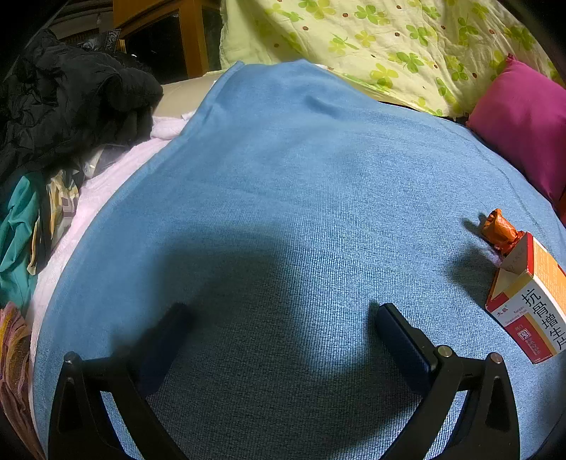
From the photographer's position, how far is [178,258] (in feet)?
0.430

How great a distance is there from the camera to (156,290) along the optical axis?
0.116 meters

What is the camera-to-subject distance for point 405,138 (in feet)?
0.804

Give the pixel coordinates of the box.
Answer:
(531, 301)

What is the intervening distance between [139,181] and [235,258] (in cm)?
18.0

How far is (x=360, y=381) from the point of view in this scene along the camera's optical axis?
0.265 feet

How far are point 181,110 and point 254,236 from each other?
0.420m

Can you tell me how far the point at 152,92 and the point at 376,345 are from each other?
0.560 meters

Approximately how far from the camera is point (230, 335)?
0.099 metres

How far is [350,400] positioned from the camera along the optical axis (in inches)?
2.98

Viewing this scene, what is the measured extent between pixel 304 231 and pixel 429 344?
99 mm

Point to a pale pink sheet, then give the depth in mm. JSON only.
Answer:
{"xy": [103, 191], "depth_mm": 224}

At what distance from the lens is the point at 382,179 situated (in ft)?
0.580

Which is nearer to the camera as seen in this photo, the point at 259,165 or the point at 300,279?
the point at 300,279

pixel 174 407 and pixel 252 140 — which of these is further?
pixel 252 140

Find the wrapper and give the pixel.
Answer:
(501,230)

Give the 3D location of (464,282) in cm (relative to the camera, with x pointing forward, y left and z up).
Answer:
(10.6, -12.4, -2.7)

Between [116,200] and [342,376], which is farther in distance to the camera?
[116,200]

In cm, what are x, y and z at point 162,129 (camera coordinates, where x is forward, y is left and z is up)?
(33.7, 23.4, 22.1)

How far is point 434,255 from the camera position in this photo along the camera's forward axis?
123 mm
